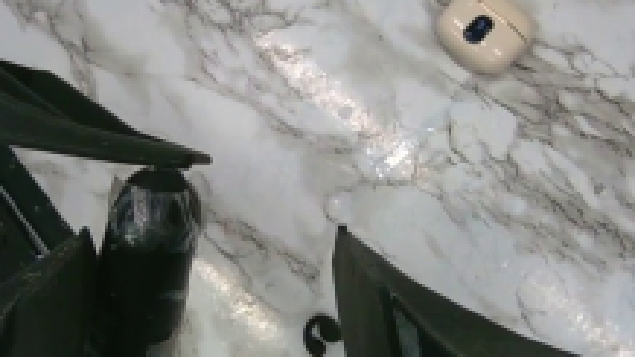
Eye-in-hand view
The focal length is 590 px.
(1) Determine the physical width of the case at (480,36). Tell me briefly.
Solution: I'd estimate 0.052 m.
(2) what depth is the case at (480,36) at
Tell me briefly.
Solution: Maybe 0.353 m.
